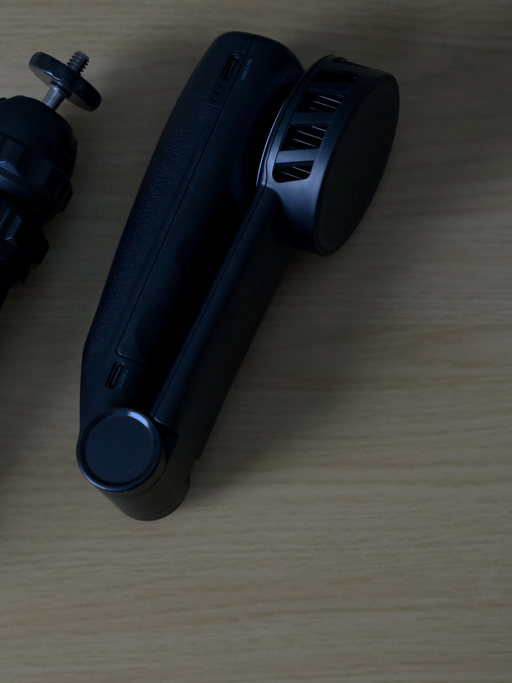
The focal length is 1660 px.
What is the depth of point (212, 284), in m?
0.532
